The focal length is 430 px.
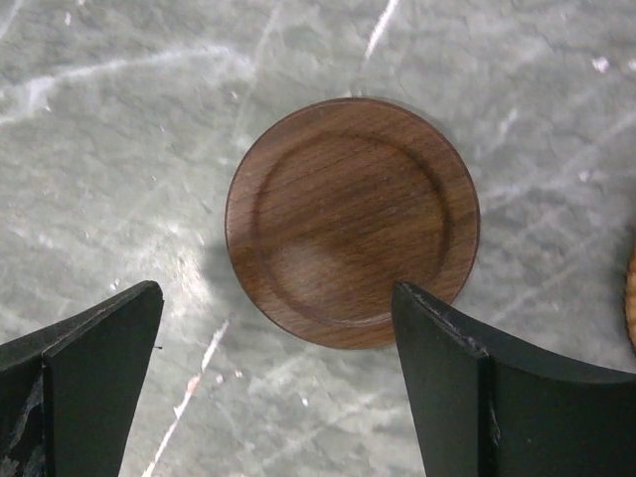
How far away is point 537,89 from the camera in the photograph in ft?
0.480

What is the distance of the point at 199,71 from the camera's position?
0.519 feet

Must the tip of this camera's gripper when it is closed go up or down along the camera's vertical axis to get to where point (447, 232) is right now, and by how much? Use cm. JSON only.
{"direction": "up", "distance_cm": 2.0}

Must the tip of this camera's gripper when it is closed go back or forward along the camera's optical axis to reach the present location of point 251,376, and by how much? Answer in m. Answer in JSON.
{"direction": "forward", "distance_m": 0.026}

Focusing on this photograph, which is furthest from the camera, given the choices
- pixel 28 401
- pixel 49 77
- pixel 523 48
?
pixel 49 77

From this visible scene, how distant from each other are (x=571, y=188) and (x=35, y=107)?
0.205m

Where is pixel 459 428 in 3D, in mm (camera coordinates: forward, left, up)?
(91, -29, -39)

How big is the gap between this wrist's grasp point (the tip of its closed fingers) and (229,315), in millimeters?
34

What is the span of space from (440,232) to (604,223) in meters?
0.054

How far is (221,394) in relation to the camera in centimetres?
17.7

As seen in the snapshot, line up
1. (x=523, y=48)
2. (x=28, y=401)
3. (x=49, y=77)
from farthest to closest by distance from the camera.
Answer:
(x=49, y=77) > (x=523, y=48) > (x=28, y=401)

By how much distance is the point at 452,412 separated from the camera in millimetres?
95

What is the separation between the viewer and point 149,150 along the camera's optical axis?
0.165 metres

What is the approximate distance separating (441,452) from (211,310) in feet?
0.336

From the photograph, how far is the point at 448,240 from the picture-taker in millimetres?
151

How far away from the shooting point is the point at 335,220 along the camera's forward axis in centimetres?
15.5

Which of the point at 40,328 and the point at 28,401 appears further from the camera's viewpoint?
the point at 40,328

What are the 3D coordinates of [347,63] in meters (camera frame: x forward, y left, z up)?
(0.152, -0.010, 0.062)

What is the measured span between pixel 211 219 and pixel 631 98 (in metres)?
0.149

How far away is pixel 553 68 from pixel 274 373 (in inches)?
5.82

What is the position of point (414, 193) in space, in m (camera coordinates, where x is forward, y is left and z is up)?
(0.150, -0.033, 0.016)

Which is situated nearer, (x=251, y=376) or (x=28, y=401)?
(x=28, y=401)

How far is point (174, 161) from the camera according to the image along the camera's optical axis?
0.165 metres

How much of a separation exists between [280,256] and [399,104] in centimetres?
6.9

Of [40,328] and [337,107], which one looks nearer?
[337,107]

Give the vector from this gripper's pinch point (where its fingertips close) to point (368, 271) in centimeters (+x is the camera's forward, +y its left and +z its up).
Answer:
(0.8, -3.3, 0.6)

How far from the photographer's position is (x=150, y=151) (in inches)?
6.50
